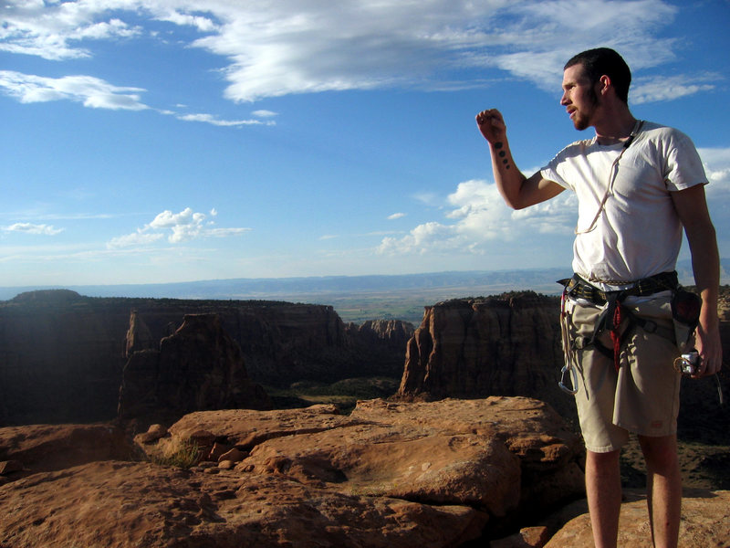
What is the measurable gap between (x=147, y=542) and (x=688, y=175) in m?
3.72

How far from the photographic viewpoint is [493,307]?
4944 cm

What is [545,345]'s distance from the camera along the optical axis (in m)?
47.0

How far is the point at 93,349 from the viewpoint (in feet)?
175

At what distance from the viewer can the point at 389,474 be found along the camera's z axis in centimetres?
561

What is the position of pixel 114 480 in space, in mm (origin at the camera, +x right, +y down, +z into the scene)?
(-1873, 1546, 4473)

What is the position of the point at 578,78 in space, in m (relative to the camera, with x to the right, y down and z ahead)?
(1.32, -1.21, 3.70)

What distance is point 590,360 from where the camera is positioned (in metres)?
3.69

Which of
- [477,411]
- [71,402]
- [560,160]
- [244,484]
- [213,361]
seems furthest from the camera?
[71,402]

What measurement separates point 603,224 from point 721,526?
267 centimetres

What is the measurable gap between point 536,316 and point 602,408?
46.1 metres

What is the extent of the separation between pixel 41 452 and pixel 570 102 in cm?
545

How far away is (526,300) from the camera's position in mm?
49312

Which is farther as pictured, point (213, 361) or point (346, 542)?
point (213, 361)

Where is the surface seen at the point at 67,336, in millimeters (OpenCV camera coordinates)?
(-26618, 5584, 53438)

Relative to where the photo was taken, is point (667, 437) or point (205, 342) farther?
point (205, 342)

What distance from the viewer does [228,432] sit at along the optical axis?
720 cm

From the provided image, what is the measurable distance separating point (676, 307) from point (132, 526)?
11.3 feet

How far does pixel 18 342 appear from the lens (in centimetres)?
5141

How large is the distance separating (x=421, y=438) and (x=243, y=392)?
28831mm

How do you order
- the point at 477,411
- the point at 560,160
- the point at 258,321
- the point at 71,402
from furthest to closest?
the point at 258,321
the point at 71,402
the point at 477,411
the point at 560,160

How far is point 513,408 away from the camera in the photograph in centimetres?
812

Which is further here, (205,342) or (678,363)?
(205,342)
